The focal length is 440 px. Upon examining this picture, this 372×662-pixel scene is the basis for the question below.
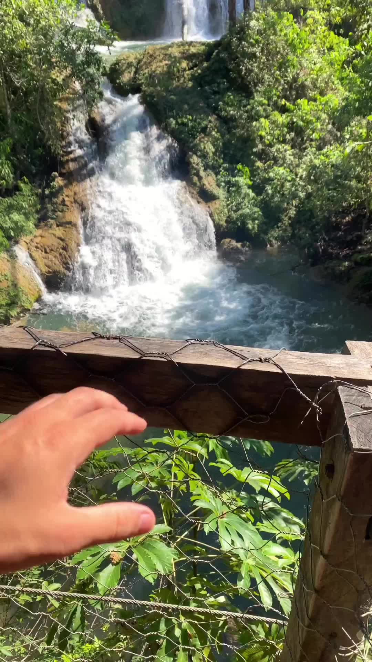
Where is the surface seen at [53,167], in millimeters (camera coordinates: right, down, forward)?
(-2852, -3522, 9578)

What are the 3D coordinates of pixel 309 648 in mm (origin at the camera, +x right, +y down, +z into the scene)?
(234, 602, 843)

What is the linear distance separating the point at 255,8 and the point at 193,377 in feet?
41.1

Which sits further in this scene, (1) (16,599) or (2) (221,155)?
(2) (221,155)

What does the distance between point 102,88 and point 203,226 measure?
167 inches

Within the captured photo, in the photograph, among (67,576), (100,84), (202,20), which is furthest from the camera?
(202,20)

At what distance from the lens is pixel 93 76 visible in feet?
30.7

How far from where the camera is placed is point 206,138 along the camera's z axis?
10.6m

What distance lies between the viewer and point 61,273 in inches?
340

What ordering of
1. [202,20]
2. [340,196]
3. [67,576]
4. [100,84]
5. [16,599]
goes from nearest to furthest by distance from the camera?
[67,576], [16,599], [340,196], [100,84], [202,20]

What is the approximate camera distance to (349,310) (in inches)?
310

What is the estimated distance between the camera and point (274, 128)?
10.4m

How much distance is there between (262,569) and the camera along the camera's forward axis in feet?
3.89

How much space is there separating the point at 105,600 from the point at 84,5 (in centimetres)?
1031

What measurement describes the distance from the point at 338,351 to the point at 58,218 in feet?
19.7

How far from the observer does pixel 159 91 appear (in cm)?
1059

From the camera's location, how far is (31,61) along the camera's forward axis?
27.2 feet

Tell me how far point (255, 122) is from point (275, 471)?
1022 cm

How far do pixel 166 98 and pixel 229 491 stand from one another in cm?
1111

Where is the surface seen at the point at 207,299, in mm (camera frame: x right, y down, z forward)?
(420, -612, 8516)

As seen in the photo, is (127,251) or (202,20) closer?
(127,251)

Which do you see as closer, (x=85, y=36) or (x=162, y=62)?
(x=85, y=36)

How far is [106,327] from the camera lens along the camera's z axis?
7477 millimetres
